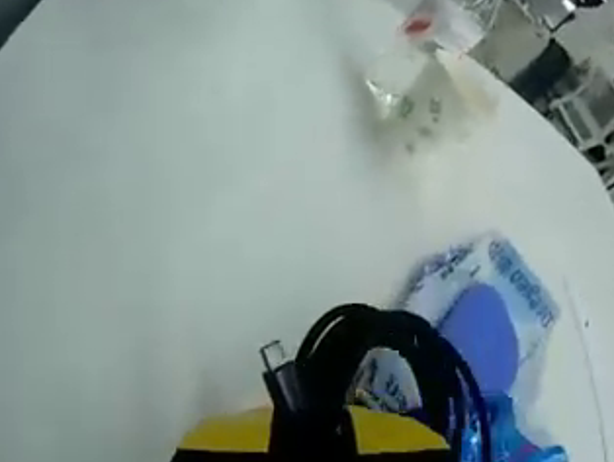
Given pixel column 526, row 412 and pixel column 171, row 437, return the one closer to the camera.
pixel column 171, row 437

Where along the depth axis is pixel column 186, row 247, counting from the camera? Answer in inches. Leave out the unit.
7.5

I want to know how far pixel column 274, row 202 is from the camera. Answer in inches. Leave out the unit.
9.2

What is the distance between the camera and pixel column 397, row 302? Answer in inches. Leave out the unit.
9.8

